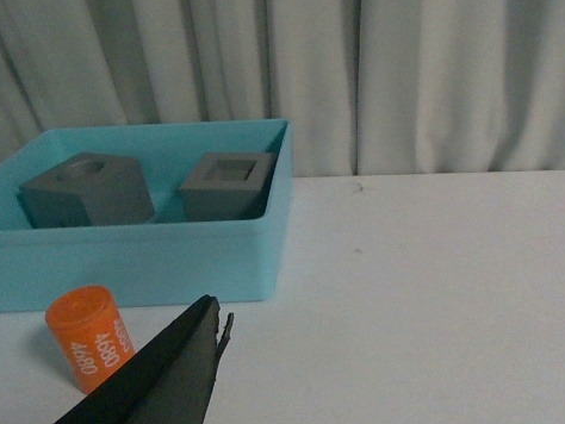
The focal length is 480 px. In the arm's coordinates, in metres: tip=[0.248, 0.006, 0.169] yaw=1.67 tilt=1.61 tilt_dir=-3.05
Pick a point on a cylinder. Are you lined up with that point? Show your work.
Cylinder: pixel (88, 336)
Going straight down, the gripper lands: below the image
Gap right in the image ≈ -0.212 m
Gap up in the image ≈ 0.185 m
Image right, in the arm's axes = (cos(yaw), sin(yaw)) = (cos(1.67), sin(1.67)) = (-0.099, 0.995)
Image up, in the arm's axes = (-sin(yaw), cos(yaw)) = (-0.995, -0.099)
Move = gap right × image right + gap up × image up = -0.212 × (-0.099, 0.995) + 0.185 × (-0.995, -0.099) = (-0.163, -0.229) m
New position = tip + move = (0.248, 0.006) + (-0.163, -0.229) = (0.085, -0.223) m
Length of the move = √((-0.163)² + (-0.229)²) = 0.281 m
Lined up (within 0.02 m)? 0.281 ≥ 0.02, so no
